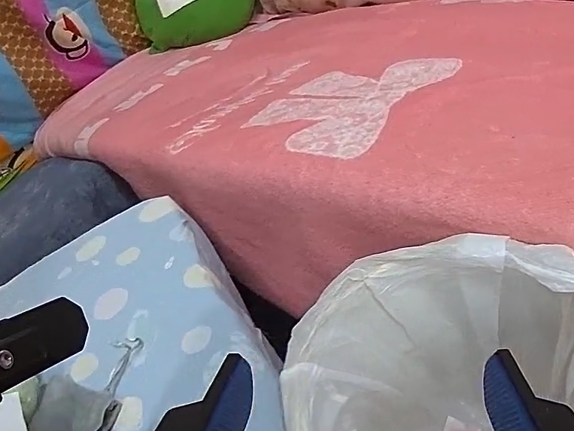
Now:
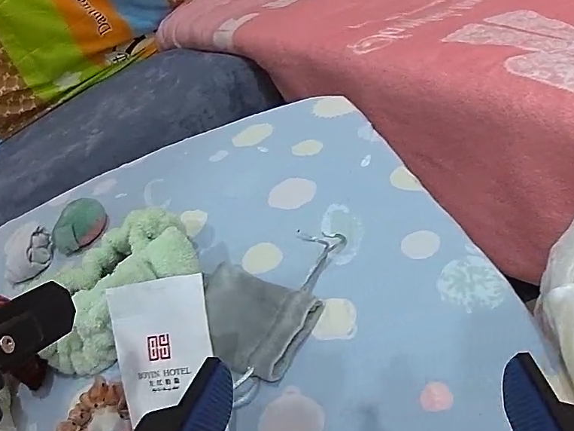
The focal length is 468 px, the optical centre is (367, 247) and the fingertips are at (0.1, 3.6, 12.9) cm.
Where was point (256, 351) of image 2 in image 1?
out of view
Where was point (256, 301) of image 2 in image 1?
[75, 405]
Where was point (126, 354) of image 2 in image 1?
out of view
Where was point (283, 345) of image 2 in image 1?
out of view
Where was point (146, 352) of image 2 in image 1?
out of view
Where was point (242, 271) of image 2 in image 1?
[69, 380]
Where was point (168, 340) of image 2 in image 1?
out of view
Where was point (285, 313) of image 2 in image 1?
[91, 414]
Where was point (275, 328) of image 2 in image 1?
[85, 427]
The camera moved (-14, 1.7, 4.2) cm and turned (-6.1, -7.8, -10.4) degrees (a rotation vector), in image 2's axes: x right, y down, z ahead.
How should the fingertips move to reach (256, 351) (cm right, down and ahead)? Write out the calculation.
In image 1: out of view, so can't triangulate
Depth ≈ 28.8 cm
Right of the camera ≈ -7.1 cm
Down from the camera ≈ 6.6 cm
From the fingertips = (right, down, depth) − fingertips = (-7.1, 6.6, 28.8) − (0.1, 3.6, 12.9) = (-7.2, 3.0, 15.9) cm
Between the fingers? no
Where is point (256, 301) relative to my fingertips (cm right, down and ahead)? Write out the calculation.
In image 1: (75, 405)
Lens distortion: too large to triangulate
Depth ≈ 32.2 cm
Right of the camera ≈ -7.9 cm
Down from the camera ≈ 3.8 cm
From the fingertips = (right, down, depth) − fingertips = (-7.9, 3.8, 32.2) − (0.1, 3.6, 12.9) = (-8.0, 0.2, 19.3) cm
Between the fingers? no
